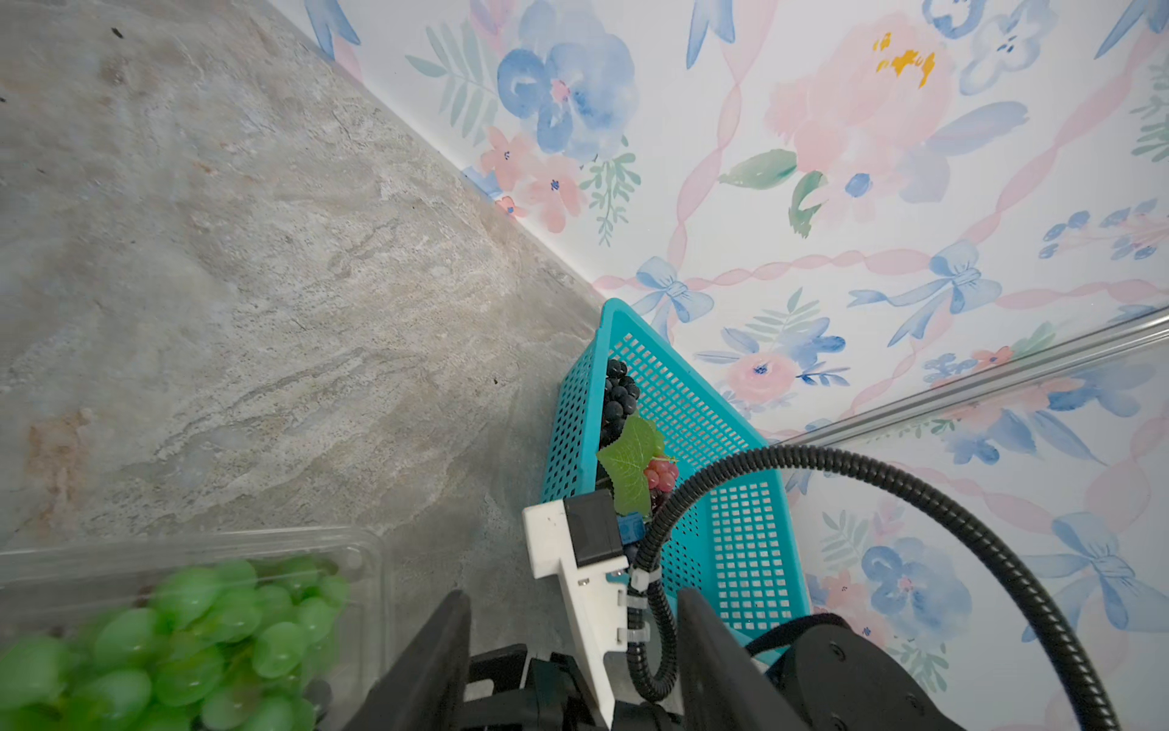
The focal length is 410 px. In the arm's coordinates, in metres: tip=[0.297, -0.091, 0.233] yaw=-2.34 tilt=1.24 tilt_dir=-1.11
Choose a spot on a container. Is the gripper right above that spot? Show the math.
Container: at (373, 571)
Going straight down, the gripper lands at: (297, 657)
Gap right in the image ~ 0.028 m
Gap up in the image ~ 0.045 m
Image right, in the arm's axes = (cos(yaw), sin(yaw)) = (cos(-2.34), sin(-2.34)) = (-0.696, -0.718)
Image up, in the arm's axes = (-sin(yaw), cos(yaw)) = (0.718, -0.696)
Move = gap right * image right + gap up * image up = 0.028 * (-0.696, -0.718) + 0.045 * (0.718, -0.696) = (0.013, -0.051) m
Goal = tip + move = (0.297, -0.091) + (0.013, -0.051) = (0.310, -0.142) m
Distance to move = sqrt(0.013**2 + (-0.051)**2) = 0.053 m
Lined up (within 0.02 m)? 0.053 >= 0.02, so no
